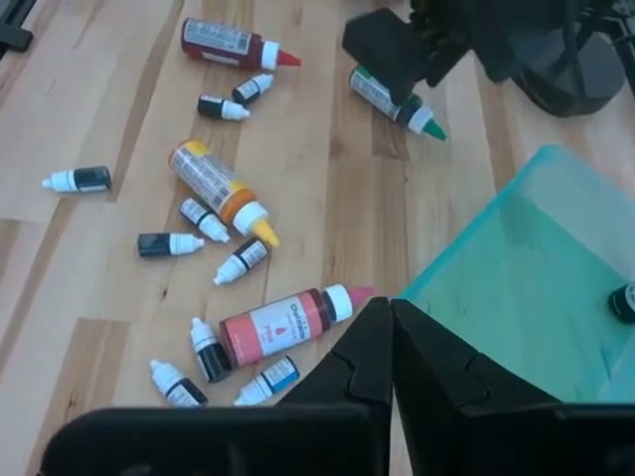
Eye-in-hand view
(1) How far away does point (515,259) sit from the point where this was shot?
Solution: Somewhere near 396 millimeters.
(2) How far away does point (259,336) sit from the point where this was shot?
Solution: Somewhere near 304 millimeters.
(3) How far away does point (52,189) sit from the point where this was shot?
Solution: Somewhere near 373 millimeters.
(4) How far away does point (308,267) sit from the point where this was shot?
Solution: Somewhere near 368 millimeters.
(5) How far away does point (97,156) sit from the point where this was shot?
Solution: Somewhere near 393 millimeters.
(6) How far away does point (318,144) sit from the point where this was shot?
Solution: Somewhere near 431 millimeters.
